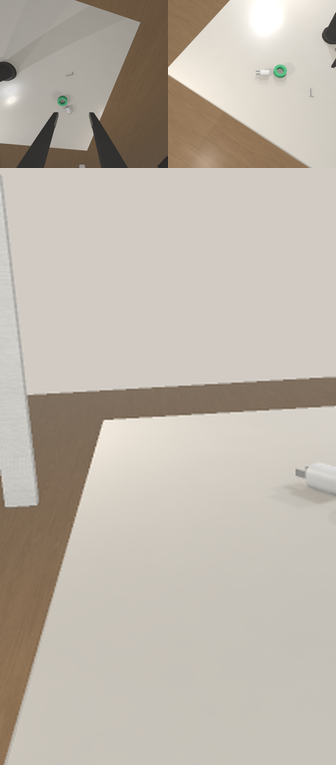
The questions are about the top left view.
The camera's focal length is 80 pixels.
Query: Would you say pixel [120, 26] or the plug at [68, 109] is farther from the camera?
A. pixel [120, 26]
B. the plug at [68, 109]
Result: B.
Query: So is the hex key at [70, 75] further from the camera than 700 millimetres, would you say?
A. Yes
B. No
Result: B.
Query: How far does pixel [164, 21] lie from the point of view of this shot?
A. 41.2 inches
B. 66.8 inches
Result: A.
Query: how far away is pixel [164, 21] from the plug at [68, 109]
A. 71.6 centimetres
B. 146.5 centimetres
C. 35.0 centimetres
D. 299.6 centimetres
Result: B.
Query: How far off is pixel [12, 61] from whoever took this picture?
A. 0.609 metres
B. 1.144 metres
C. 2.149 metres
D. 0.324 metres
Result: D.
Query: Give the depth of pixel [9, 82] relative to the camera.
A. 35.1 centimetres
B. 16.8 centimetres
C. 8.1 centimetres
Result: A.
